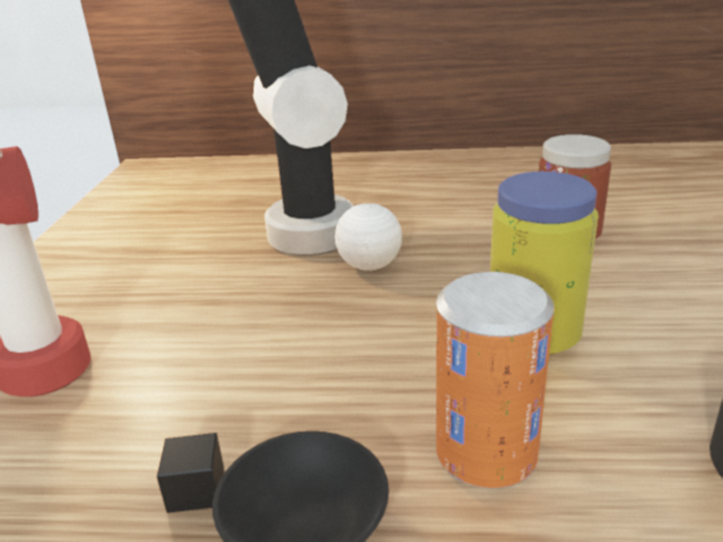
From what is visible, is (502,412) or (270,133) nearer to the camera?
(502,412)

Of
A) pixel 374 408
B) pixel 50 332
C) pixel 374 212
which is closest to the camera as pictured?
pixel 374 408

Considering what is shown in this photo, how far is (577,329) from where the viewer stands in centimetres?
51.7

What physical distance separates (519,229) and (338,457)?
0.674ft

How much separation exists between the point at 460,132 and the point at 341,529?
70.2 cm

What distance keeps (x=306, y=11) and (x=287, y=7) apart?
32.1cm

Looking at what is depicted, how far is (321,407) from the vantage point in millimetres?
483

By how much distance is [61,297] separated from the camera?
647 mm

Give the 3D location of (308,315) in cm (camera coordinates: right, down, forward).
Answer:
(-4.8, 4.1, 59.4)

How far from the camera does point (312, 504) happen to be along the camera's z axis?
39.9 cm

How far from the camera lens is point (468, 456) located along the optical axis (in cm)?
39.5

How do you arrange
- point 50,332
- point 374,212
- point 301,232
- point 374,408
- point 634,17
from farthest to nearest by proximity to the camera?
point 634,17 > point 301,232 > point 374,212 > point 50,332 > point 374,408

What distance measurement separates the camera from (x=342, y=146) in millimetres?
987

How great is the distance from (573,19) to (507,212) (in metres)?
0.529

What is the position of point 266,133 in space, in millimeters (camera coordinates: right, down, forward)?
(-144, -207, 985)

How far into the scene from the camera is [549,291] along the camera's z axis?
1.603 feet

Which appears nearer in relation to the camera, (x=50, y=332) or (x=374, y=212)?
(x=50, y=332)

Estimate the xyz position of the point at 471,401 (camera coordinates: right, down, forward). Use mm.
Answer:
(63, 75, 374)

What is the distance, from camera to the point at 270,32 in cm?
59.9

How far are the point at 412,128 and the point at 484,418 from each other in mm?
661

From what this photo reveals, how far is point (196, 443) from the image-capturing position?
410mm

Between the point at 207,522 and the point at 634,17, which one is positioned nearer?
the point at 207,522

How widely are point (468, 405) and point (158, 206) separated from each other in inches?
23.22
